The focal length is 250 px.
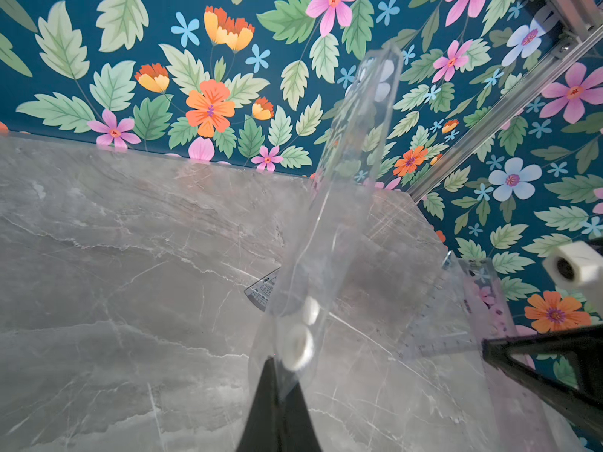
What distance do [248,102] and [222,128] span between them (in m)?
0.058

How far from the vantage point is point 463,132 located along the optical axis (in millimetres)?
628

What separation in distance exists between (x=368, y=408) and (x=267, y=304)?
163mm

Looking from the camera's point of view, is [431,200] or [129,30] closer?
[129,30]

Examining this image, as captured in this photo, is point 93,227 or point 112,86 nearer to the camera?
point 93,227

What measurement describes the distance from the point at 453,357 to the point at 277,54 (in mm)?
511

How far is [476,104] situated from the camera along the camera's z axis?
573 mm

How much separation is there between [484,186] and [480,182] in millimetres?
13

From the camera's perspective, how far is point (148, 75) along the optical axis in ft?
1.024

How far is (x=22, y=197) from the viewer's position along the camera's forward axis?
0.243 metres

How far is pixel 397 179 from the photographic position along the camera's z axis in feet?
2.260

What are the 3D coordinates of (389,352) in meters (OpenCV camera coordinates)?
(0.122, 0.167, 0.365)

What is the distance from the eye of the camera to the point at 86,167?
0.980ft

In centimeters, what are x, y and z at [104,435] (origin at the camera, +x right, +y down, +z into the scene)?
(-15.2, 15.1, 18.1)

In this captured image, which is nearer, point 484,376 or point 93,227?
point 93,227

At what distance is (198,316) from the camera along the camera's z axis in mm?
264

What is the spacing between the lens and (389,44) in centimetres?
40.2
